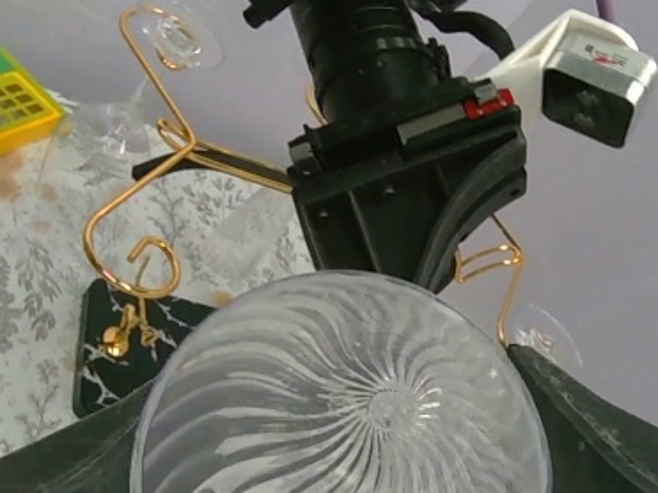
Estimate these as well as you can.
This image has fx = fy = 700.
Pixel (25,245) — depth?
Approx. 65.1 centimeters.
Which is further off, pixel (15,403) or pixel (62,460)?
Pixel (15,403).
At what distance from the camera does pixel (449,27) appear?
Approx. 31.7 centimeters.
Camera-to-pixel (602,61) range?
Approx. 28.0 centimeters.
